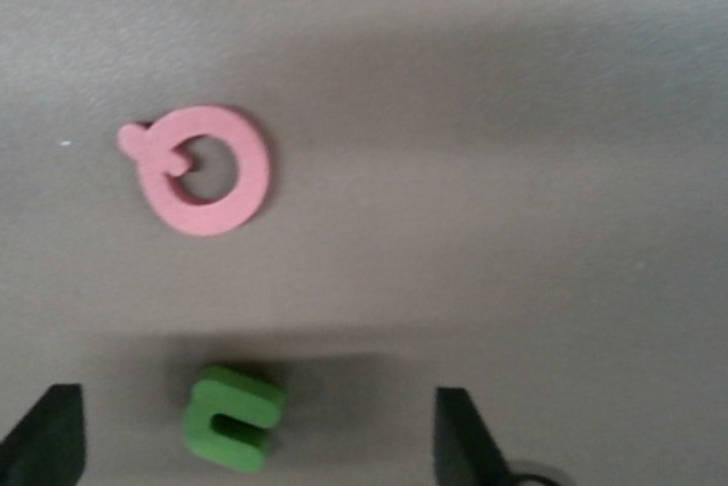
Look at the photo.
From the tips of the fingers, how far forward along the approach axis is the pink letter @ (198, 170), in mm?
7 millimeters
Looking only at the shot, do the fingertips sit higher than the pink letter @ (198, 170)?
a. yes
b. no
b. no
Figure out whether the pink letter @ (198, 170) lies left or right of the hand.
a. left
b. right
a. left
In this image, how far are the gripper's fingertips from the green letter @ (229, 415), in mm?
10 millimeters
